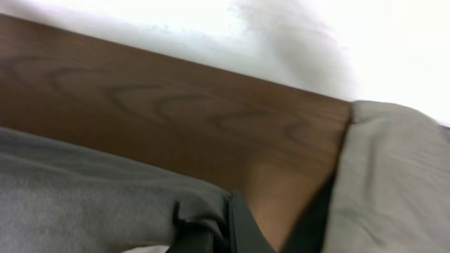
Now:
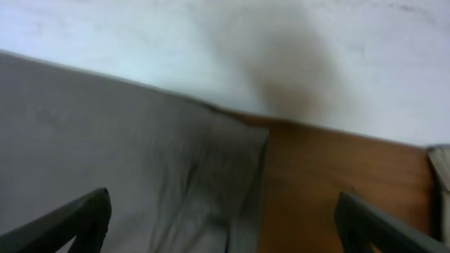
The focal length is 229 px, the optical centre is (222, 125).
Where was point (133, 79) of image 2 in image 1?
[190, 59]
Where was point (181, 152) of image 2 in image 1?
[215, 100]
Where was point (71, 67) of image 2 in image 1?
[156, 51]
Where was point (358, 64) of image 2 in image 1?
[305, 57]
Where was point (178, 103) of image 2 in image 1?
[214, 74]
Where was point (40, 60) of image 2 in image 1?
[140, 46]
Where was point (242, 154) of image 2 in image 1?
[248, 103]
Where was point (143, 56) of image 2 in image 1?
[199, 48]
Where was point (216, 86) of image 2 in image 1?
[236, 65]
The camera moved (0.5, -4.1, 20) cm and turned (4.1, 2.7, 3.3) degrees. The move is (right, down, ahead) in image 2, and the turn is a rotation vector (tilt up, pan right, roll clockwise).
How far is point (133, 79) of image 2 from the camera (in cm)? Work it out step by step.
In image 1: (190, 59)
Lens distortion: small
With the camera's turn undone = (190, 59) rotated by (-4.1, -2.7, -3.3) degrees = (176, 78)
Parallax in x = 176 − 133 = 43 px
Pixels from centre = 176 − 222 = -46 px
Depth = (focal length × move right − pixels from centre × move ahead) / parallax = (229 × 0.5 − (-46) × 20) / 43 = (114.5 − (-920)) / 43 = 1034.5 / 43 = 24.1 cm
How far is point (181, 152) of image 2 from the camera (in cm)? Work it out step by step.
In image 1: (215, 100)
Lens distortion: small
With the camera's turn undone = (215, 100) rotated by (-4.1, -2.7, -3.3) degrees = (203, 117)
Parallax in y = 117 − 152 = -35 px
Pixels from centre = 117 − 125 = -8 px
Depth = (focal length × move down − pixels from centre × move ahead) / parallax = (229 × (-4.1) − (-8) × 20) / (-35) = (-938.9 − (-160)) / (-35) = -778.9 / (-35) = 22.3 cm
